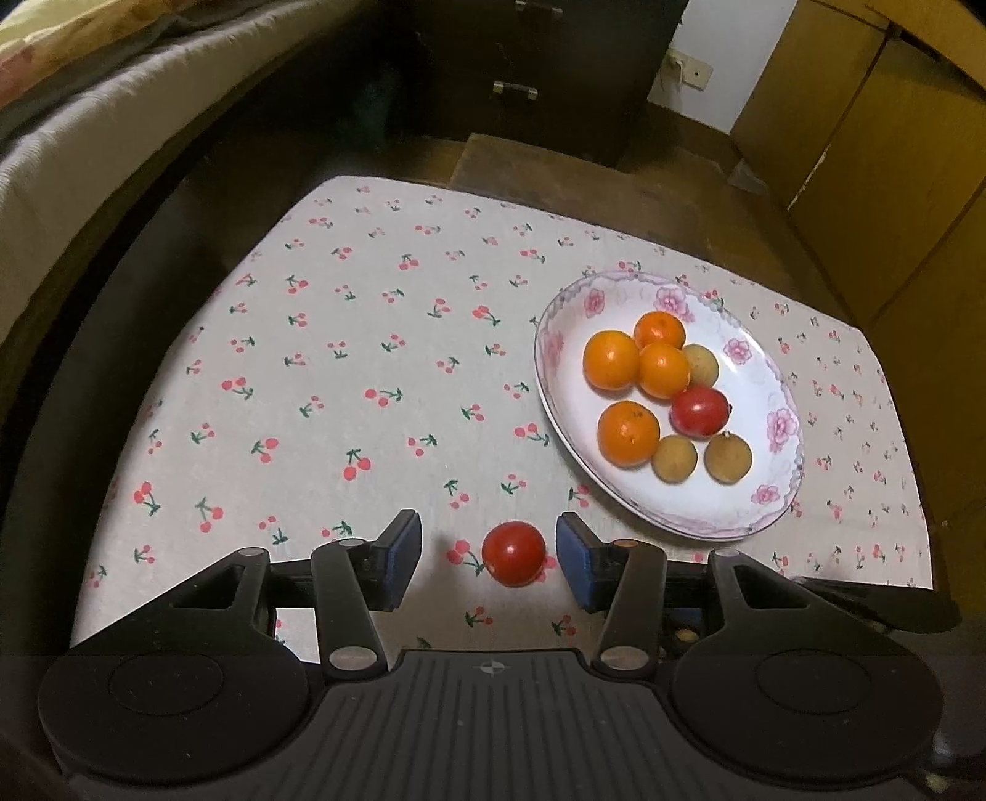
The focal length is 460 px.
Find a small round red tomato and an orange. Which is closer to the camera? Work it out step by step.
Small round red tomato: pixel (515, 546), depth ≈ 19.6 cm
Orange: pixel (628, 432), depth ≈ 22.8 cm
Depths: 19.6 < 22.8
Answer: small round red tomato
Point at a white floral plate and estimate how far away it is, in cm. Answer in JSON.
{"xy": [700, 507], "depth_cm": 24.0}
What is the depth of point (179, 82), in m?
0.184
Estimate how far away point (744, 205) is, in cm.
111.6
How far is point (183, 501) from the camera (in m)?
0.186
